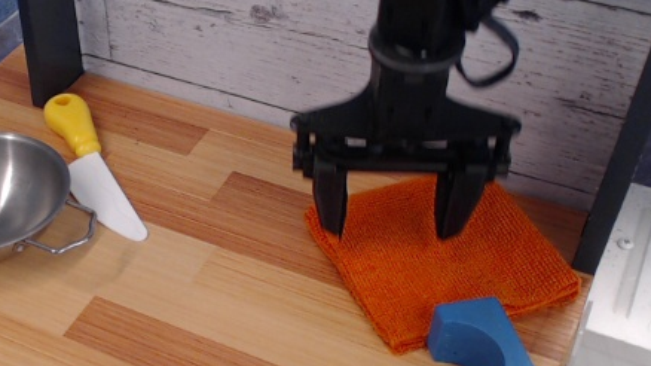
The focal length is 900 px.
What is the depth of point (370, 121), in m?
0.418
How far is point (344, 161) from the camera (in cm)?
42.7
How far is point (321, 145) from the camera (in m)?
0.425
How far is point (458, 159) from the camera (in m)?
0.424
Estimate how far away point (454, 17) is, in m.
0.364
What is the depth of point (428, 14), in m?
0.356
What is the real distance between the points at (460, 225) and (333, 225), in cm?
6.2
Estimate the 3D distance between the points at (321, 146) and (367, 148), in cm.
2.4
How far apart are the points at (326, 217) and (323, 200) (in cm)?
1.4
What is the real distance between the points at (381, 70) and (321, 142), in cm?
5.0
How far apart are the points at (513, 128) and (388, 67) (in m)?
0.075
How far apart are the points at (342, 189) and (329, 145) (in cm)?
2.3
